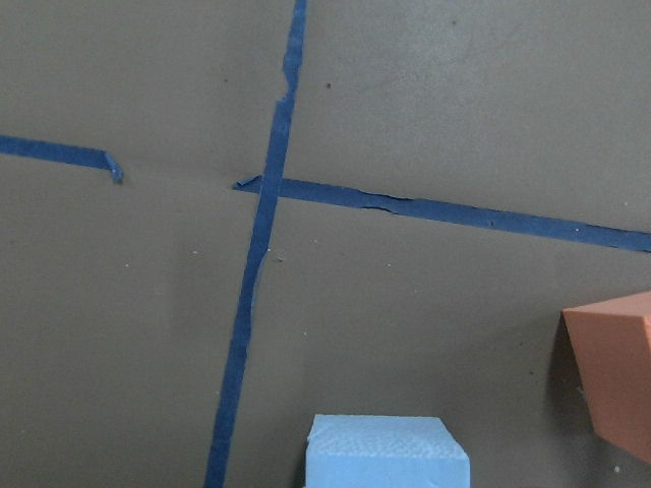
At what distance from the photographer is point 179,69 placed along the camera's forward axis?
0.249 m

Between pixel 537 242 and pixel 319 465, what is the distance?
0.482 feet

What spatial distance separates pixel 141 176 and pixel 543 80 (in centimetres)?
21.2

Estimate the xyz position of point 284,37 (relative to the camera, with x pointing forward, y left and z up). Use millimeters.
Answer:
(248, 22, 109)

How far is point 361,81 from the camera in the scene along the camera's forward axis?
0.800ft

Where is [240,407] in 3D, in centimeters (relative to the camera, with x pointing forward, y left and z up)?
(23.0, 4.2, -8.1)

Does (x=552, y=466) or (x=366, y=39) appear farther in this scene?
(x=366, y=39)

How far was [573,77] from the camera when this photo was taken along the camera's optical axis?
0.239m

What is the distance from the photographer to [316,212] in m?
0.238

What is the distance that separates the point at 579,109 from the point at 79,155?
0.258 meters

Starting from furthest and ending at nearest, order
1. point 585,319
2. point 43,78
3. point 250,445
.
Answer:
point 43,78
point 250,445
point 585,319

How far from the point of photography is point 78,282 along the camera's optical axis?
24.0 cm

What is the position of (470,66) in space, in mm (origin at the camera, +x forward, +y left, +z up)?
(242, -74, 90)

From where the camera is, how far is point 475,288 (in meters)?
0.230

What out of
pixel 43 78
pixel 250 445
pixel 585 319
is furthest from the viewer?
pixel 43 78

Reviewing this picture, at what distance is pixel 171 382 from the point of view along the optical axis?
9.17 inches

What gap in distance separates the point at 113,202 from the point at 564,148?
231mm

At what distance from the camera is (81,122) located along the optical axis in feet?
0.817

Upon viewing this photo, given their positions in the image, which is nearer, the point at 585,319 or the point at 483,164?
the point at 585,319

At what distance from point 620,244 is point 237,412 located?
0.204 metres

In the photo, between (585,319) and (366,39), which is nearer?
(585,319)

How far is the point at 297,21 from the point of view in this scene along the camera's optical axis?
24.9 centimetres

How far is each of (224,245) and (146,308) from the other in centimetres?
5.0
